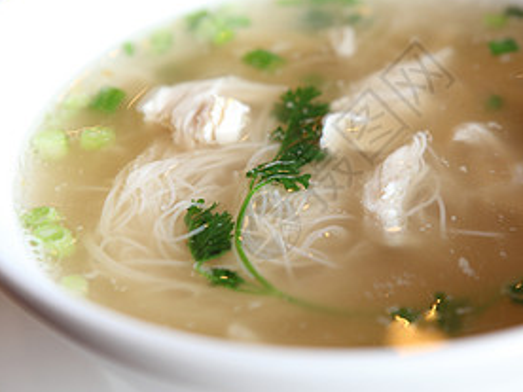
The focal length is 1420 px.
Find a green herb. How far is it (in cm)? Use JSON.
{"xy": [260, 177], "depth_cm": 32.2}
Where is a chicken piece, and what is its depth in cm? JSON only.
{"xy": [205, 108], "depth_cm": 33.9}
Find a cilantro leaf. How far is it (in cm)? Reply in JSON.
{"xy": [294, 139], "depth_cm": 33.6}
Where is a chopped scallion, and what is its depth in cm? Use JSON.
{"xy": [48, 231], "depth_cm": 30.8}
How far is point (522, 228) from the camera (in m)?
0.309
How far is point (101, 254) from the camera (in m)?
0.308
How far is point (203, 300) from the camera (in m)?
0.294
